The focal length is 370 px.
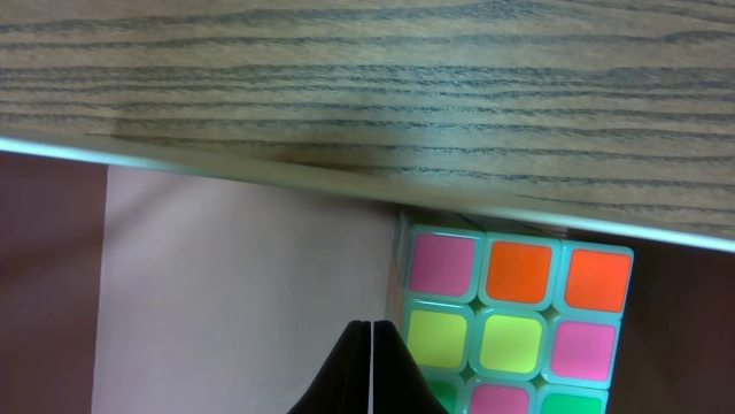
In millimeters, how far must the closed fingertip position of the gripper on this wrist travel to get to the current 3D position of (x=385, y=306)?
57

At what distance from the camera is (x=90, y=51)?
0.478 ft

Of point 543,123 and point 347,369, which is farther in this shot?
point 543,123

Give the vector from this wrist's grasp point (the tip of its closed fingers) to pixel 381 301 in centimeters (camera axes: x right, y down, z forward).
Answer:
(0.7, 0.4, 5.6)

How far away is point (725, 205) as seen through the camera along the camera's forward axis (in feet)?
0.477

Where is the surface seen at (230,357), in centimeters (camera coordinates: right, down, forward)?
(-5.6, 6.3, 15.5)

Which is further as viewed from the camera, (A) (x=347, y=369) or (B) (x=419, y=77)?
(B) (x=419, y=77)

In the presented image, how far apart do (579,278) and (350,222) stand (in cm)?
8.3

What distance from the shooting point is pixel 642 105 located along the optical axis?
14.3cm

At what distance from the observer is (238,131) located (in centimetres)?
14.7

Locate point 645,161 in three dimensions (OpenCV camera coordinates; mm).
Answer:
(110, -17, 145)

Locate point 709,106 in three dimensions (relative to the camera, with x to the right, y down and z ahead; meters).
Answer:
(0.133, -0.038, 0.142)

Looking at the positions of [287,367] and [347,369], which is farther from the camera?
[287,367]

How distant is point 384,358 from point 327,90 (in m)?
0.106

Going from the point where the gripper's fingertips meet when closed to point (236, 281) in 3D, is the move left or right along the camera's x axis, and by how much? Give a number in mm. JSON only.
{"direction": "left", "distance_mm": 52}

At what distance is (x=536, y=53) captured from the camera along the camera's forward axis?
14.2cm

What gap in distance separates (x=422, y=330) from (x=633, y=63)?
0.435 ft

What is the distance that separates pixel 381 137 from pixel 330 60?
0.117ft

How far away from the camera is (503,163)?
14.6 cm

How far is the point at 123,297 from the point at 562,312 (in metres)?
0.162

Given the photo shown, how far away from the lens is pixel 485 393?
0.304 feet

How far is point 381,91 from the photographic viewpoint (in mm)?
144

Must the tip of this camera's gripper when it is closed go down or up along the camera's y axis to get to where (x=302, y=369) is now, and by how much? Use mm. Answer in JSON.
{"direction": "down", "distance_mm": 34}

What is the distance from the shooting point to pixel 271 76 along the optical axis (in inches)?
5.70

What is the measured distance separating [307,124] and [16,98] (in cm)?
11.8
